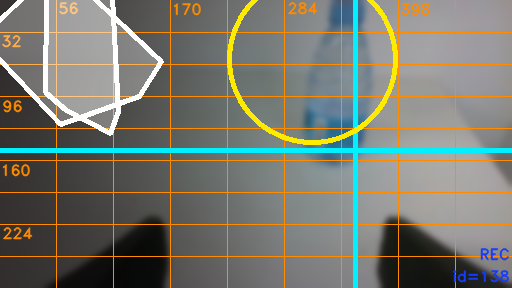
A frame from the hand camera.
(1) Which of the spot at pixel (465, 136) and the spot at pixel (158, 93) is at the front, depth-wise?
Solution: The spot at pixel (465, 136), it seems.
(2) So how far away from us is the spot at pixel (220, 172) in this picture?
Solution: Its depth is about 38.7 centimeters.
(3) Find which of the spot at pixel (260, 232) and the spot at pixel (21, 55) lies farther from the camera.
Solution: That would be the spot at pixel (21, 55).
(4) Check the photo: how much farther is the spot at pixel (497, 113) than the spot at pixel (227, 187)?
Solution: 25.6 centimeters farther.
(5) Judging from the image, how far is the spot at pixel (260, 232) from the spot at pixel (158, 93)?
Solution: Looks like 32.6 centimeters.
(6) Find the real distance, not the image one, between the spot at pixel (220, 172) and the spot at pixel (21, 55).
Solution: roughly 54.0 centimeters
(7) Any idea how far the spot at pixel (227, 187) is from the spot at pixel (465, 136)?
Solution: 29.8 centimeters
